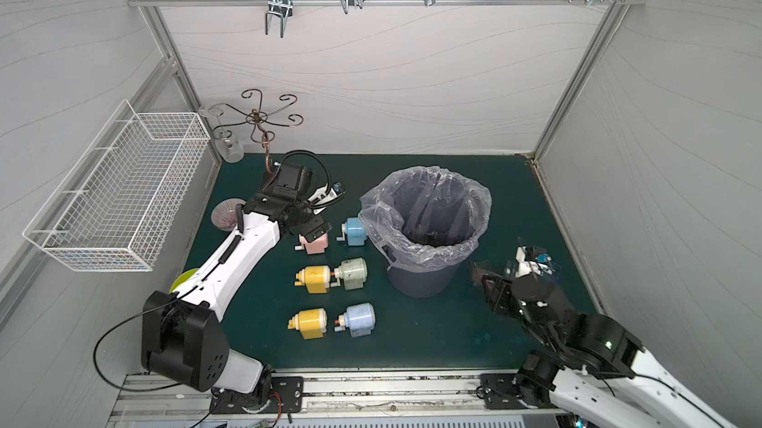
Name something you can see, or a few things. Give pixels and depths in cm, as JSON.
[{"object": "green pencil sharpener", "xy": [353, 272], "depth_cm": 85.9}, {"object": "bronze mug tree stand", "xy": [261, 121], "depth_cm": 88.9}, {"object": "clear plastic bin liner", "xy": [418, 217], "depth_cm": 87.6}, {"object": "yellow pencil sharpener front", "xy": [312, 323], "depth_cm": 77.4}, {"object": "grey trash bin", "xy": [430, 284], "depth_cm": 90.0}, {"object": "clear glass cup", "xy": [227, 145], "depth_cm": 99.2}]
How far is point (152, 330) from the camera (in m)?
0.426
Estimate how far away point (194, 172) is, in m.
0.758
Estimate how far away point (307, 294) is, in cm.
89.8
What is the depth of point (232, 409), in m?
0.728
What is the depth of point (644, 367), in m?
0.474
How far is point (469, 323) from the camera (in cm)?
86.1
